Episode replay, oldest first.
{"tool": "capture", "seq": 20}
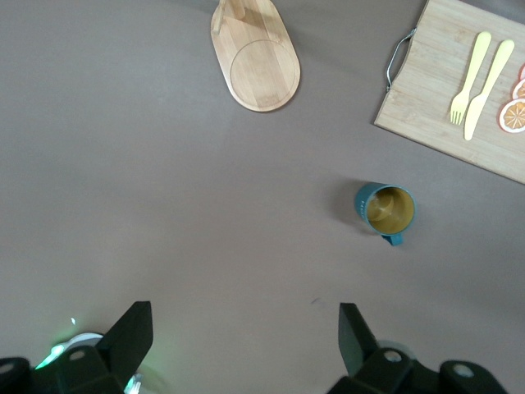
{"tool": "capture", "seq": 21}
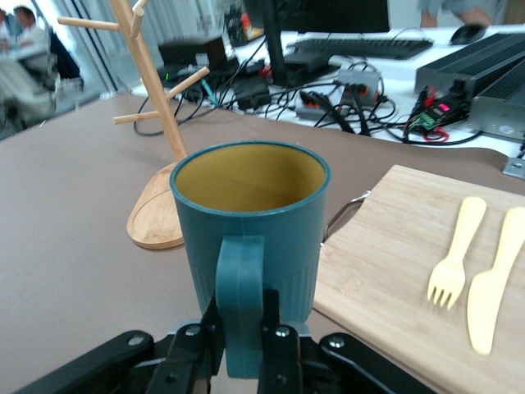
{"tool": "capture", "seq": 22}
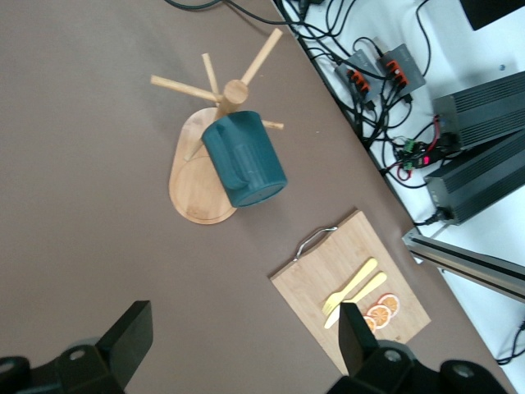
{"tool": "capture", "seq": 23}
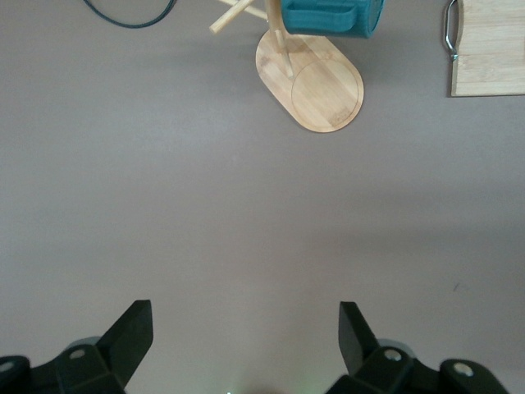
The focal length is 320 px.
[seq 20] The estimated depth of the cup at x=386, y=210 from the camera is 0.586 m.
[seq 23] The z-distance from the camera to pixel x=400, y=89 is 0.569 m.
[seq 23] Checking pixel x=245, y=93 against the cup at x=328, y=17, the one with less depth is the cup at x=328, y=17.
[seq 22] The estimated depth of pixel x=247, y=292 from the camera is 0.648 m.
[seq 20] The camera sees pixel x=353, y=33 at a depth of 0.573 m.
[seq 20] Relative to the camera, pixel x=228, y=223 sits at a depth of 0.631 m.
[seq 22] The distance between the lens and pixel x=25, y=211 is 0.543 m.
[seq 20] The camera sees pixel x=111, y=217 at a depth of 0.647 m.
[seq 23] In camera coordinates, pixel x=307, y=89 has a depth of 0.570 m.
